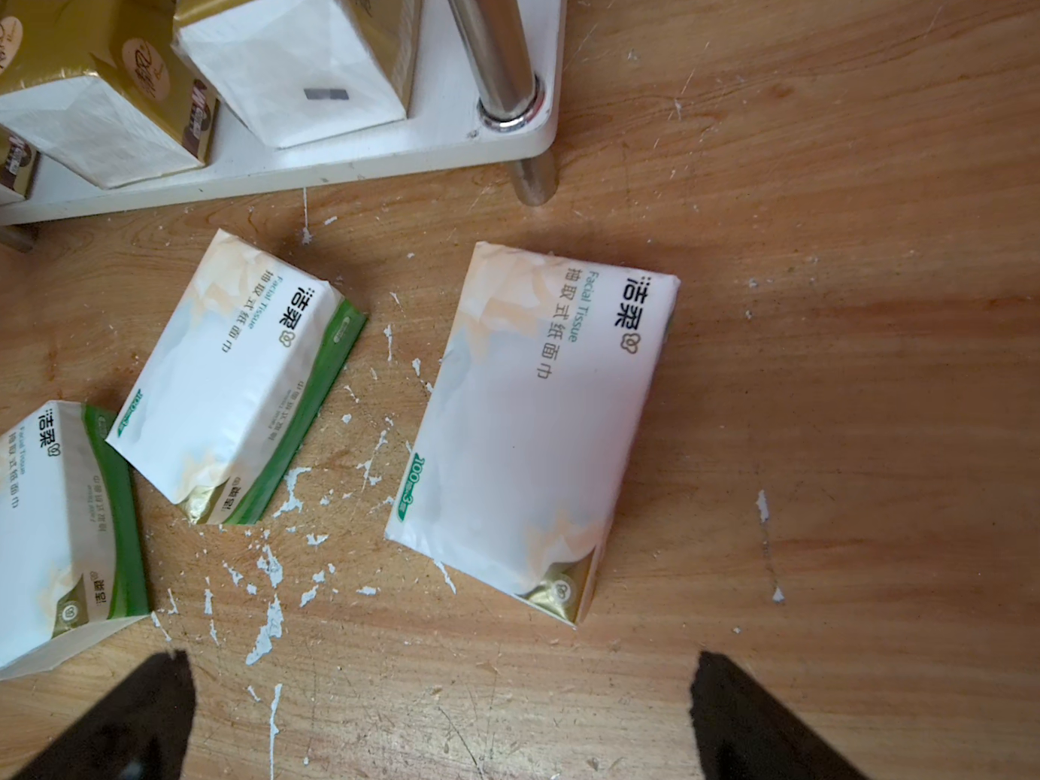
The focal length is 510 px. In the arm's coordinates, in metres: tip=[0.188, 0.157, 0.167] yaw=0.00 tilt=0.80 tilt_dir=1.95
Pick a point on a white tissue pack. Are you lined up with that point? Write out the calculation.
White tissue pack: at (505, 497)
Where the gripper would land, going straight down: (549, 617)
Error right in the picture ≈ -0.015 m
Error up in the picture ≈ 0.041 m
Picture right, in the arm's axes = (cos(yaw), sin(yaw)) = (cos(0.00), sin(0.00)) = (1.000, 0.000)
Picture up, in the arm's axes = (-sin(yaw), cos(yaw)) = (0.000, 1.000)
Move = error right * picture right + error up * picture up = -0.015 * (1.000, 0.000) + 0.041 * (0.000, 1.000) = (-0.015, 0.041) m
Target = tip + move = (0.188, 0.157) + (-0.015, 0.041) = (0.173, 0.198) m
Length of the move = sqrt((-0.015)^2 + 0.041^2) = 0.044 m
Lined up (within 0.02 m)? 0.044 >= 0.02, so no
